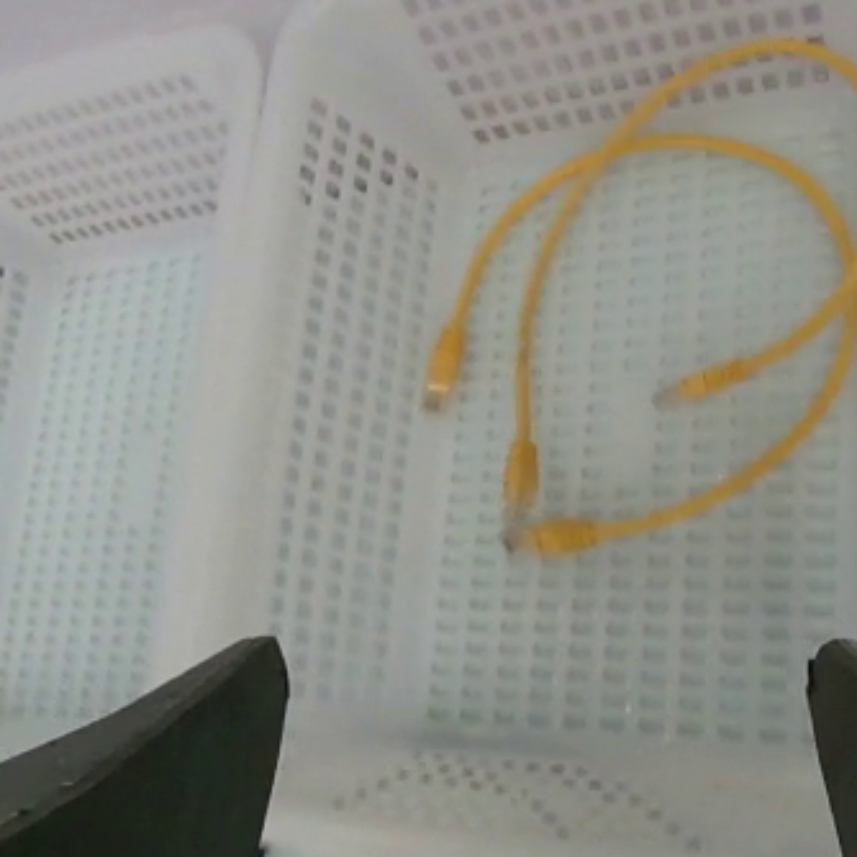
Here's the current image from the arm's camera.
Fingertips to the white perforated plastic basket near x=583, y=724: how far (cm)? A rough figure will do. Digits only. 26
